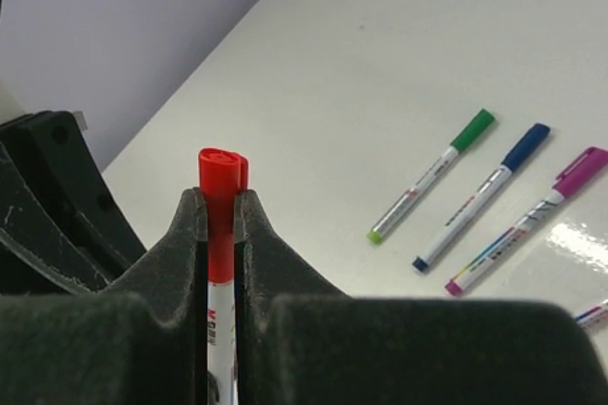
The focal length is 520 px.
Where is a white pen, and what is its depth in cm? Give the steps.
Position in the image: (530, 140)
Endpoints: (417, 269), (544, 126)
Span in pixels = √((544 - 417)² + (269 - 126)²) = 191 px
Real span ≈ 14.1 cm
Distance = focal length × real span / span in pixels = 520 × 14.1 / 191 = 38.4 cm
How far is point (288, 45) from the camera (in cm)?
66.1
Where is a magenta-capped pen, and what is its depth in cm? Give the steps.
Position in the image: (592, 160)
Endpoints: (449, 290), (604, 150)
Span in pixels = √((604 - 449)² + (290 - 150)²) = 209 px
Real span ≈ 13.9 cm
Distance = focal length × real span / span in pixels = 520 × 13.9 / 209 = 34.6 cm
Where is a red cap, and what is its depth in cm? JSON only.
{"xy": [222, 170], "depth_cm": 13.7}
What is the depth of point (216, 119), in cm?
66.9
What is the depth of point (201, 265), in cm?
9.2
